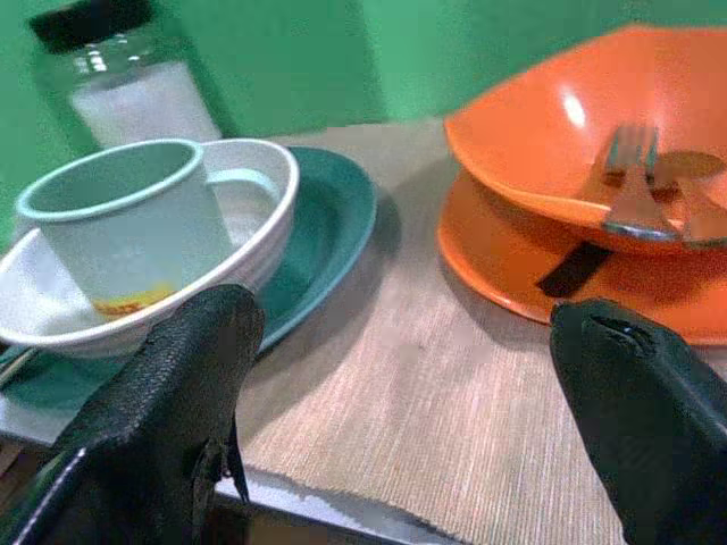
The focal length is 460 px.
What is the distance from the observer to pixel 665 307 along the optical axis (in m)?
0.18

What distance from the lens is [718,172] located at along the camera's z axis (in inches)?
8.71

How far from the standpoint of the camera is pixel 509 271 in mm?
212

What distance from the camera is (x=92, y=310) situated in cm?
22.9

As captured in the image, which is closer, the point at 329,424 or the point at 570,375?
the point at 570,375

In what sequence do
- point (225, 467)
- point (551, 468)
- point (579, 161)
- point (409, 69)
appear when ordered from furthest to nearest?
point (409, 69) → point (579, 161) → point (551, 468) → point (225, 467)

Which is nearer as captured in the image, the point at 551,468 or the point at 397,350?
the point at 551,468

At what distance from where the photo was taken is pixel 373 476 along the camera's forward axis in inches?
6.85

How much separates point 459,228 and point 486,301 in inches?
1.59

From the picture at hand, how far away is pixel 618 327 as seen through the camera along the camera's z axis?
0.256ft

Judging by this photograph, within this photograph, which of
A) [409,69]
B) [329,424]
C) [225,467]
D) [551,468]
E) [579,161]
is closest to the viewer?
[225,467]

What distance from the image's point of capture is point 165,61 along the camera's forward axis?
413 mm

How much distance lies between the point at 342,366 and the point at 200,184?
10.9 centimetres

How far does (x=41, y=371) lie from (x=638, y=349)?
9.46 inches

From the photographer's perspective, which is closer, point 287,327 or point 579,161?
point 287,327

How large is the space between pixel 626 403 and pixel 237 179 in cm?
23.0

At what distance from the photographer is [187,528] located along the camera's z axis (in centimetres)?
6.8

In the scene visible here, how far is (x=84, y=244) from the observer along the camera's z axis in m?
0.19

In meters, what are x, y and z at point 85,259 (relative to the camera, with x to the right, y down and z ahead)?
(-0.117, -0.005, 0.194)

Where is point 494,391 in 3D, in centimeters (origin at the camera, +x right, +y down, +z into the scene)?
(5.3, 4.8, 18.5)

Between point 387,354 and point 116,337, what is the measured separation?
114 millimetres

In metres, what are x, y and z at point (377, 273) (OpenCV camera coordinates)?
(0.008, 0.000, 0.260)

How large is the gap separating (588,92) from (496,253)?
0.392 feet
